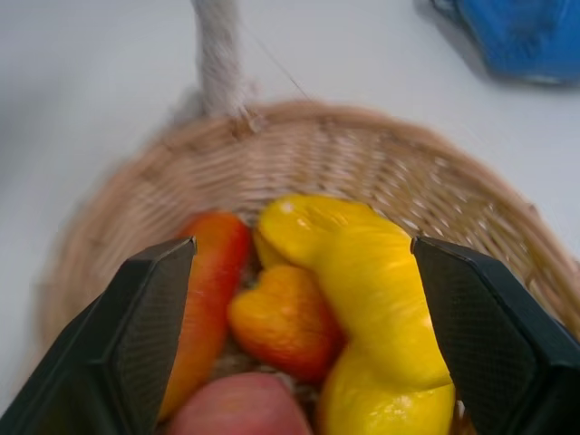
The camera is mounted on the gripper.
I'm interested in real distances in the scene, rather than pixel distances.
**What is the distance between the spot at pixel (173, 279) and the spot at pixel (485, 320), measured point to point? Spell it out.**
Seven centimetres

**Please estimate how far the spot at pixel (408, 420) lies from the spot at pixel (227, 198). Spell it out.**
Fourteen centimetres

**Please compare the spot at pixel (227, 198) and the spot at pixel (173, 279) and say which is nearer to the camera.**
The spot at pixel (173, 279)

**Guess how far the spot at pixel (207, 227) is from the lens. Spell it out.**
Eighteen centimetres

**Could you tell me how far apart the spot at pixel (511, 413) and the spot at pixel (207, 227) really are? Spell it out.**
Fifteen centimetres

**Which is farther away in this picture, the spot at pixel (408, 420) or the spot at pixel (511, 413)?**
The spot at pixel (408, 420)

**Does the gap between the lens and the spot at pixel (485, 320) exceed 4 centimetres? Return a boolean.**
True

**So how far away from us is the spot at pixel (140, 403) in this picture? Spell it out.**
Seven centimetres

